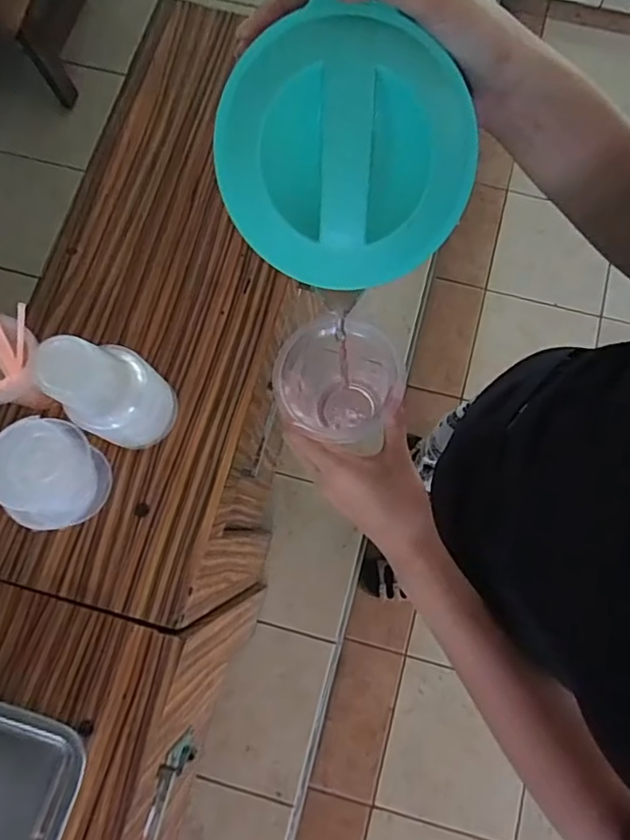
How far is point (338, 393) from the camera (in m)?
0.388
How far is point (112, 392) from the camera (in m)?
0.531
